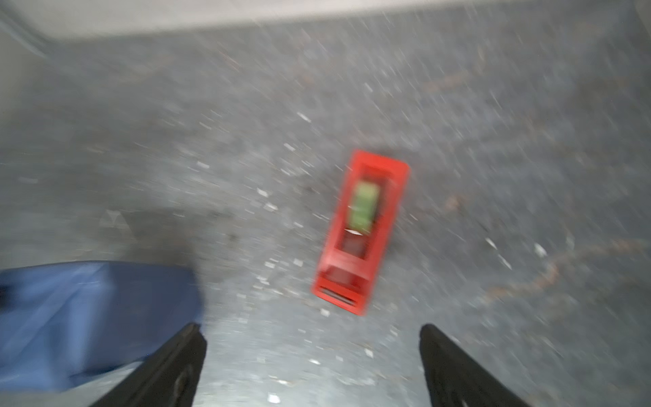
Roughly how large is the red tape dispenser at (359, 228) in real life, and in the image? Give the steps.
Actual size ≈ 15.3 cm
Edges: (336, 304), (383, 156)
Apparent size = √((383 - 336)² + (304 - 156)²) = 155 px
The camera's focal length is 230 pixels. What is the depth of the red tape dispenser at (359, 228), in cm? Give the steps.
Distance from the camera = focal length · actual size / apparent size = 230 · 15.3 / 155 = 22.7 cm
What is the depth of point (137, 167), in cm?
37.5
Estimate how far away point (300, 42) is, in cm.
42.0
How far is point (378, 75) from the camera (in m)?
0.370
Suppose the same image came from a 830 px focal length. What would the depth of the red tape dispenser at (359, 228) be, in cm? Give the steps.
Distance from the camera = focal length · actual size / apparent size = 830 · 15.3 / 155 = 81.9 cm
